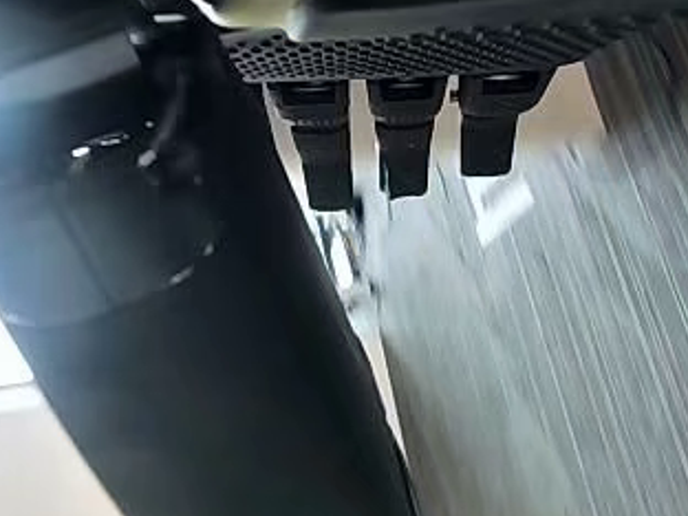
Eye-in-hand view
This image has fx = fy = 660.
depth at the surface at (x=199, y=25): 0.063 m
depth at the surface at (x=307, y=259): 0.076 m
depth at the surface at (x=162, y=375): 0.070 m
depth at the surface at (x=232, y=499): 0.077 m
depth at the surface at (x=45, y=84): 0.059 m
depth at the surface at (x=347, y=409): 0.079 m
